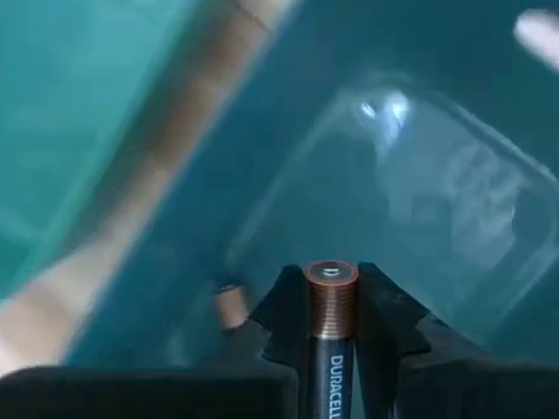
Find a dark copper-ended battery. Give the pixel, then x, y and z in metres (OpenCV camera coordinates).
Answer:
[330,363], at (0.012, 0.035, 0.092)

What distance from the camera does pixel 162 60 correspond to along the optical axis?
0.167m

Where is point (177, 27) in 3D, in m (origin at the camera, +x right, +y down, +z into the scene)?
(-0.042, -0.074, 0.167)

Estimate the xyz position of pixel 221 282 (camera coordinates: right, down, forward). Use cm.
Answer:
(-2.6, 3.3, 18.3)

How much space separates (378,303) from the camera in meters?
0.080

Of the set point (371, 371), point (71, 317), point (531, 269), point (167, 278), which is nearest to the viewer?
point (371, 371)

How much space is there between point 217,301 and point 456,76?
0.132m

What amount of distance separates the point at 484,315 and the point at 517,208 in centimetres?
4.7

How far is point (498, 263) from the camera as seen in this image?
0.550 feet

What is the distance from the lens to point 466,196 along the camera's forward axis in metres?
0.166

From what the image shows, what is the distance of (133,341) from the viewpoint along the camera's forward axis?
152 millimetres

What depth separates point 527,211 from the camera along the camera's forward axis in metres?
0.163

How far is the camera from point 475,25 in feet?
0.388

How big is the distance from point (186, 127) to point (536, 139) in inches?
5.58

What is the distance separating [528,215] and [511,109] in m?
0.046

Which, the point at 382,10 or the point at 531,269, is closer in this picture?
the point at 382,10

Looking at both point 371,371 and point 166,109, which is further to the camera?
point 166,109

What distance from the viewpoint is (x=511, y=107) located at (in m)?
0.145
